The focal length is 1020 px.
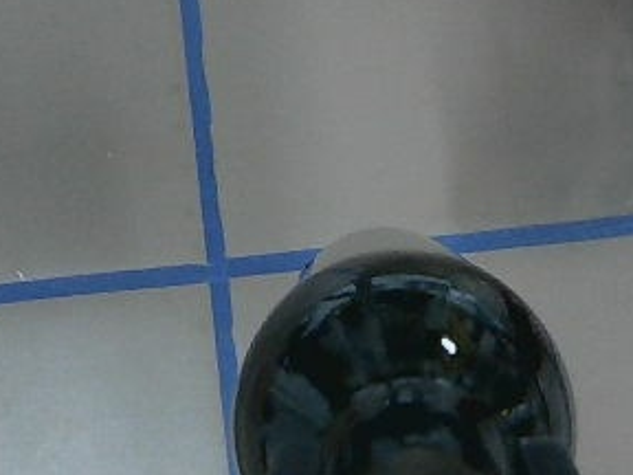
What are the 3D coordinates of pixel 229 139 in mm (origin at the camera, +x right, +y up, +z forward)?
(-43, 49, 504)

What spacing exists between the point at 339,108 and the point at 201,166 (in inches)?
2.94

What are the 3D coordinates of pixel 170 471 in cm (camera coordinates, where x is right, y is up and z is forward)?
(-7.2, -11.5, 52.4)

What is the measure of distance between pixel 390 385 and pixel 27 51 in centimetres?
37.1

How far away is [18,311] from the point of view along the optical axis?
1.710 feet

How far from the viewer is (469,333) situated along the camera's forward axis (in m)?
0.212

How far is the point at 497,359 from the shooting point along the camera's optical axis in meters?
0.212

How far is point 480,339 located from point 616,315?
1.019 ft

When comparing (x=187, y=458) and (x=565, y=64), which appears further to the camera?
(x=187, y=458)

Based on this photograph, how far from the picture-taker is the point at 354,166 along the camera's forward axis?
502 millimetres

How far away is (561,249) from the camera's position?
19.66 inches

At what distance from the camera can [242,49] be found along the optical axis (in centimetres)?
49.9

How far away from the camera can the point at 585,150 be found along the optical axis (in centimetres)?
49.3

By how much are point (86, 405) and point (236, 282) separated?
97mm

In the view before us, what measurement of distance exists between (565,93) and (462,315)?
303 mm

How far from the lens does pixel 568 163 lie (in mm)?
494

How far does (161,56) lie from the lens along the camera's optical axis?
19.77 inches

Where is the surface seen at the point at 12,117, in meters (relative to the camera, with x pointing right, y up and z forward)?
(-0.152, 0.060, 0.511)

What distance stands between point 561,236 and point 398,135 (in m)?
0.094
